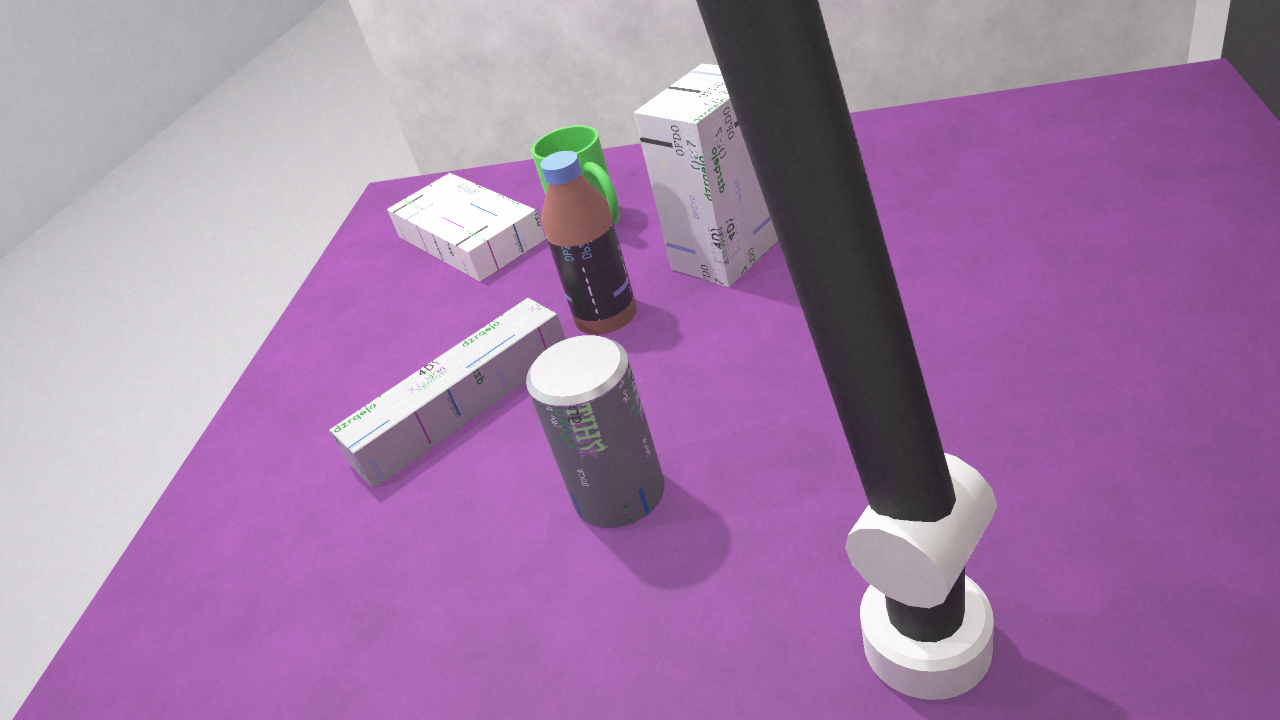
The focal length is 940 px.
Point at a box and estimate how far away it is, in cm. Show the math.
Location: (446, 393)
Edges: (348, 461), (559, 320)
Span in the image = sqrt((559 - 348)^2 + (461 - 320)^2) = 254 px
Real span: about 20.3 cm
Depth = focal length * real span / span in the image = 940 * 20.3 / 254 = 75.1 cm
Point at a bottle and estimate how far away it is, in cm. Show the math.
Location: (585, 248)
Edges: (554, 153), (613, 330)
Span in the image = sqrt((613 - 554)^2 + (330 - 153)^2) = 187 px
Real span: about 15.9 cm
Depth = focal length * real span / span in the image = 940 * 15.9 / 187 = 79.9 cm
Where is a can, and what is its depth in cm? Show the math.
Location: (597, 430)
Edges: (566, 339), (628, 524)
Span in the image = sqrt((628 - 566)^2 + (524 - 339)^2) = 195 px
Real span: about 13.2 cm
Depth = focal length * real span / span in the image = 940 * 13.2 / 195 = 63.6 cm
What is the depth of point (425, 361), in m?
0.841
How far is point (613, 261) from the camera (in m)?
0.780
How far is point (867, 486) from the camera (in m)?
0.436
